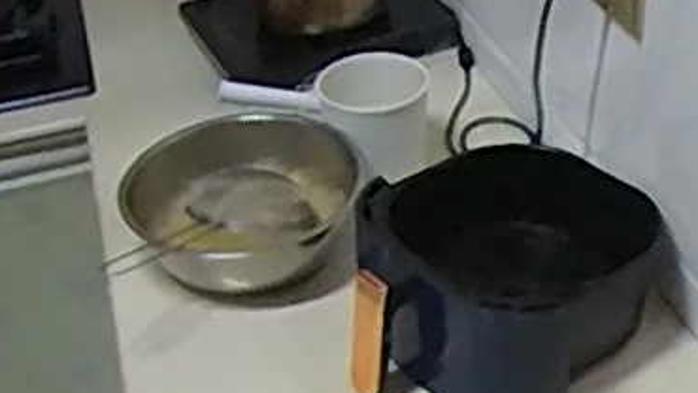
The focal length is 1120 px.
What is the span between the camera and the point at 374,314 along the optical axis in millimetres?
1054

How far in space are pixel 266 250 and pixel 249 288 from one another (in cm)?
4.9

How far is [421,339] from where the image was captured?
1.16 metres

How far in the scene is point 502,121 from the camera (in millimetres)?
1583

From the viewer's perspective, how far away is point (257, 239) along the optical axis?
4.189 feet

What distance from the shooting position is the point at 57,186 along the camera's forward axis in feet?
5.84

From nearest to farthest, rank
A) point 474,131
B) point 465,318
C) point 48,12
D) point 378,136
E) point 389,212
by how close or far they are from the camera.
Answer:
point 465,318, point 389,212, point 378,136, point 474,131, point 48,12

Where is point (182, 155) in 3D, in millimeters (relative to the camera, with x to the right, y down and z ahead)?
(-214, -52, 1420)

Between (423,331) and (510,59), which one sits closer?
(423,331)

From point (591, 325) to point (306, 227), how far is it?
0.36m

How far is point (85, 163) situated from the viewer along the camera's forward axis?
1767mm

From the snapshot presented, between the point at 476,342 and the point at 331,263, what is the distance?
0.24 meters

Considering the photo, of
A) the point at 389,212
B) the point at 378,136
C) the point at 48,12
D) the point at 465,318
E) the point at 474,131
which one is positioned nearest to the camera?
the point at 465,318

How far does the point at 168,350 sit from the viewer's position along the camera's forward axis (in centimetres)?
123.9

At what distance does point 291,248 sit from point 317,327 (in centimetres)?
10.0

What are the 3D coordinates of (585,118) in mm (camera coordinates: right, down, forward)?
(281, -93, 1343)

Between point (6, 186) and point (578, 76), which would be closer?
point (578, 76)

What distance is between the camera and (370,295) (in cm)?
104.5

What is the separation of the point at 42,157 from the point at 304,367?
75.1cm

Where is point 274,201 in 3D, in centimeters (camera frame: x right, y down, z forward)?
(-8.7, 0.6, 130.1)

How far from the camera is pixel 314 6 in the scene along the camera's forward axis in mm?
1668

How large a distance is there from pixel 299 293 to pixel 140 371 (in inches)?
7.71
